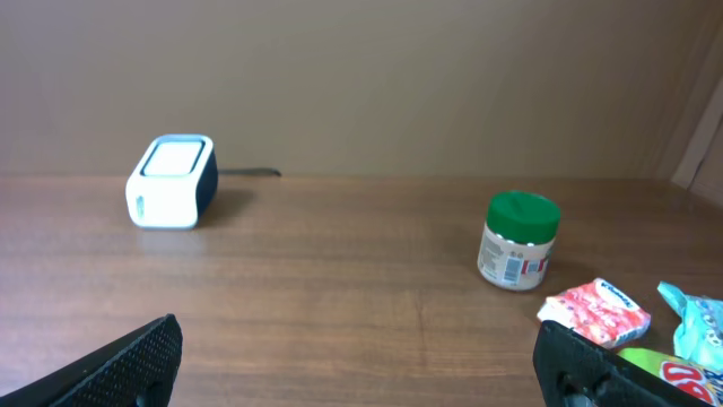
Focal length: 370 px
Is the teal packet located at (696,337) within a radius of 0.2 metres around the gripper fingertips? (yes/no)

No.

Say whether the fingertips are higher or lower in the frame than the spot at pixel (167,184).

In the frame, the fingertips appear lower than the spot at pixel (167,184).

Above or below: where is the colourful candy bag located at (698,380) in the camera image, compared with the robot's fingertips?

In the camera image, the colourful candy bag located at (698,380) is below the robot's fingertips.

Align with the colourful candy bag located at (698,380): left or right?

From what I can see, right.

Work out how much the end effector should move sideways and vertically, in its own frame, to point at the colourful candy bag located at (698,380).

The gripper should go 0.232 metres to the right and 0.143 metres down.

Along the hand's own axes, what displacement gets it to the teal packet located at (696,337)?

In the end effector's frame, the offset from the fingertips to the teal packet located at (696,337) is 0.270 metres to the right, 0.148 metres down and 0.150 metres forward.

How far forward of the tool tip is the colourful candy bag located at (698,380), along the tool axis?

Approx. 0.106 metres.

